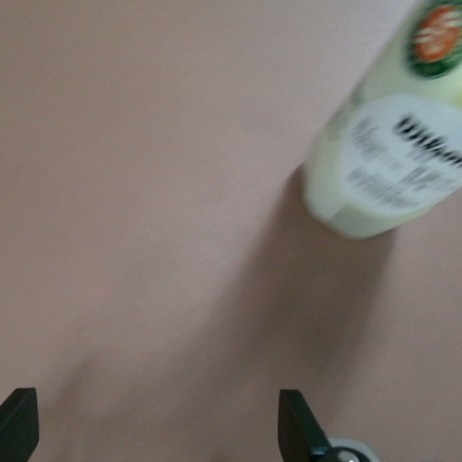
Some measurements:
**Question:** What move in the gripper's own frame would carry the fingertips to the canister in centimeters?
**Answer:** 9.1 cm to the right; 11.5 cm up; 0.5 cm back

